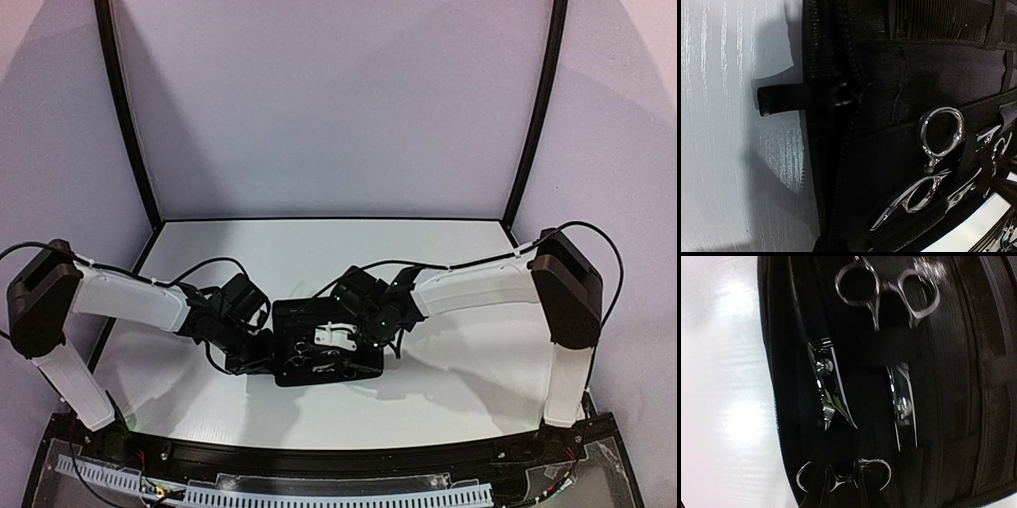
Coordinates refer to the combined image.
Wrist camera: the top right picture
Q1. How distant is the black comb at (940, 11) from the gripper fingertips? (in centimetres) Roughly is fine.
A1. About 11cm

